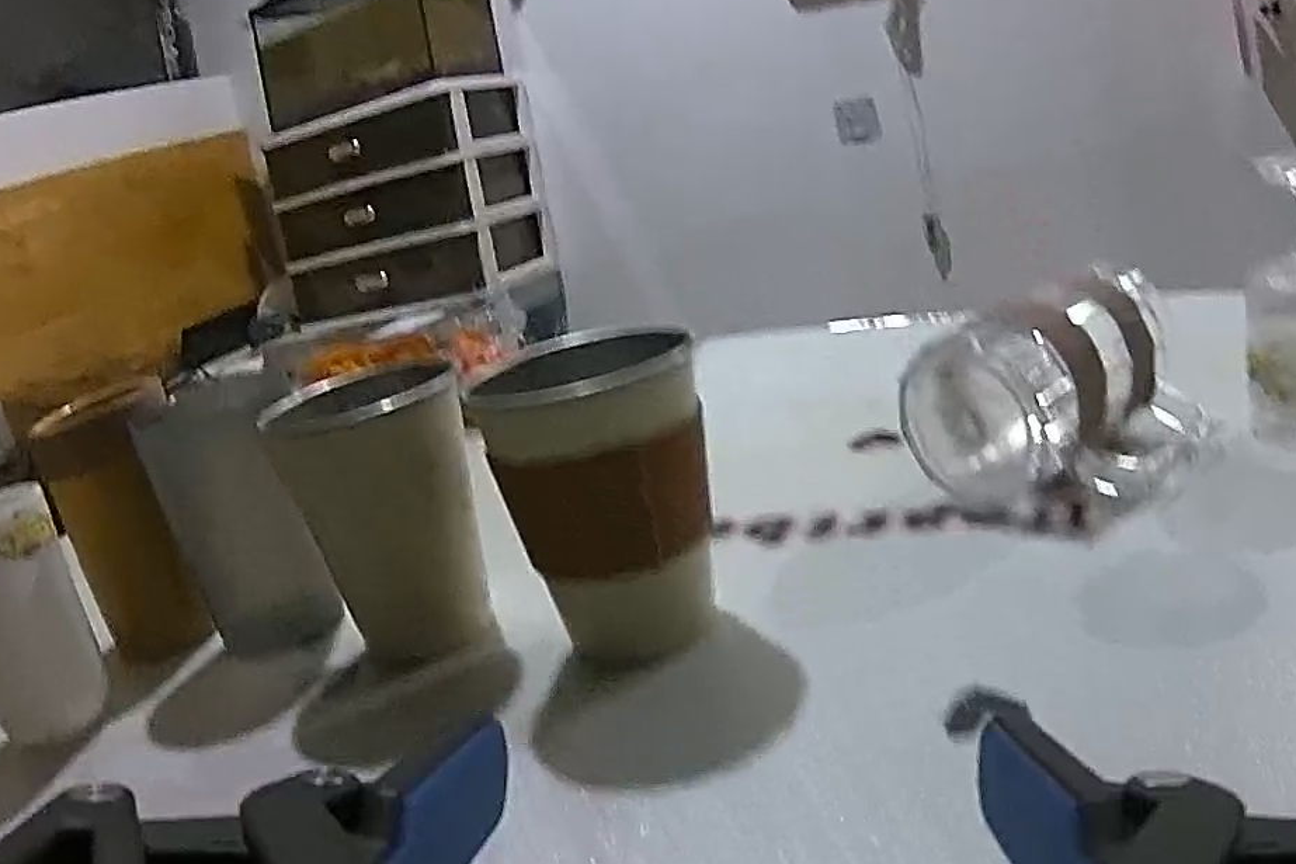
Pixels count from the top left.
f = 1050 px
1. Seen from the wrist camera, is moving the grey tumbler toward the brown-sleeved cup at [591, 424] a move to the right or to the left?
Right
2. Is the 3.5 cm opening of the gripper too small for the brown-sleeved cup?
Yes
